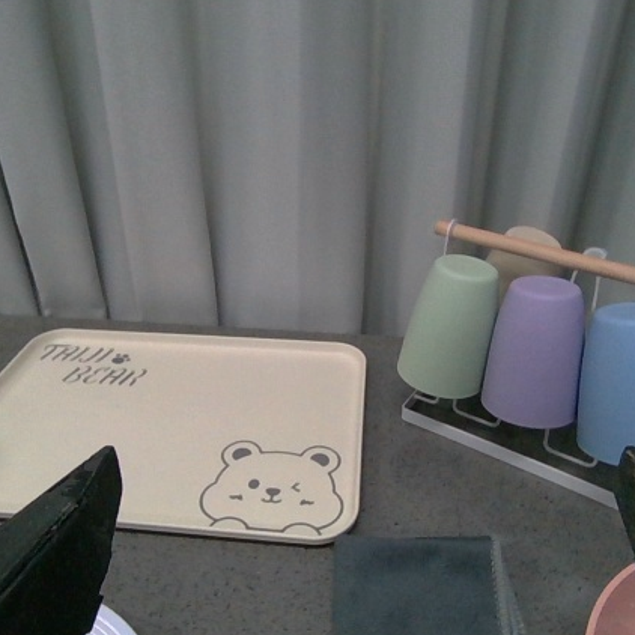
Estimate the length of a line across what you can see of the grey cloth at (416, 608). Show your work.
Actual size ≈ 11.9 cm
Opposite edges: (333, 608), (518, 608)
Size in pixels = 518 - 333 = 185 px
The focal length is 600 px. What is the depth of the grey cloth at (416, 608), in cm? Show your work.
Depth = focal length · actual size / size in pixels = 600 · 11.9 / 185 = 38.6 cm
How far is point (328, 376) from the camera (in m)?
0.63
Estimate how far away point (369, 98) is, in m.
0.59
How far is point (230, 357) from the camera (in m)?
0.67
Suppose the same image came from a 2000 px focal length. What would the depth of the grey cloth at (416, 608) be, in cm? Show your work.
Depth = focal length · actual size / size in pixels = 2000 · 11.9 / 185 = 128.6 cm
